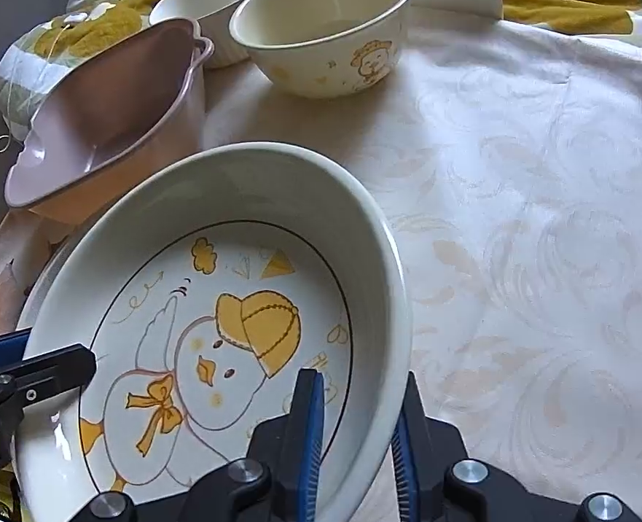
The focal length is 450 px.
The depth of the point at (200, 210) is 7.7 in.
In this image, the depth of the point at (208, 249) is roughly 7.3 in.
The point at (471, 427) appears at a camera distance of 6.2 in.
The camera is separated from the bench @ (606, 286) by 6.5 in.
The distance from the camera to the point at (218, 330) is 6.6 in.
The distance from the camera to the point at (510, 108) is 8.9 in.
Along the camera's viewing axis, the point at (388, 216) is 8.5 in out.
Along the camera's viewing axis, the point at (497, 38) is 10.0 in out.
